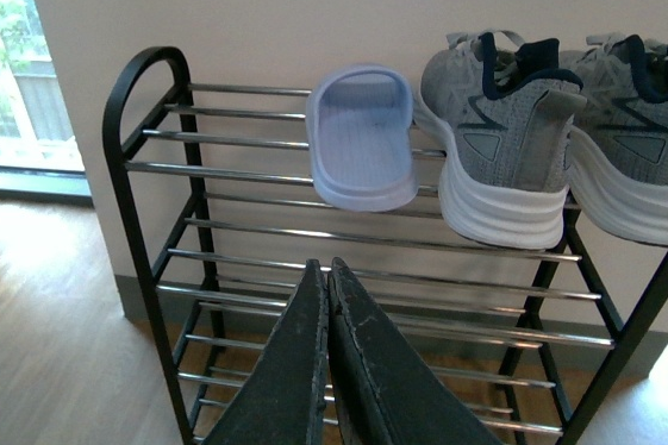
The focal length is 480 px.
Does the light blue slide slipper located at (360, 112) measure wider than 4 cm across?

yes

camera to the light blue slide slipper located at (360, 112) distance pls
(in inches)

Maybe 18.5 in.

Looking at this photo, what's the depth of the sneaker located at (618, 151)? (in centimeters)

Somewhere near 32.6 cm.

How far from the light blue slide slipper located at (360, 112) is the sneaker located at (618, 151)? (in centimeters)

~21.8 cm

